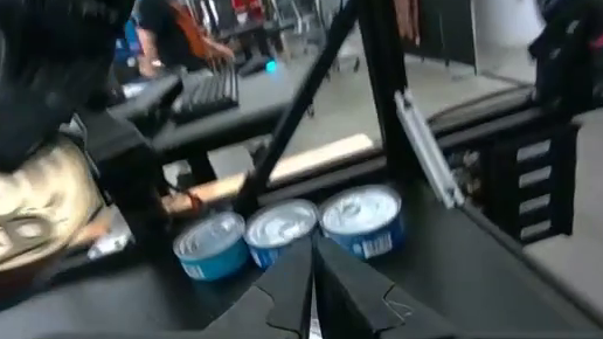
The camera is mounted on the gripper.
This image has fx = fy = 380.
| depth of the spot at pixel (x=430, y=242) | 372 mm. |
| the spot at pixel (x=536, y=4) vs the spot at pixel (x=260, y=258) nearer | The spot at pixel (x=260, y=258). |
| the spot at pixel (x=524, y=117) z distance from camera | 526 mm. |
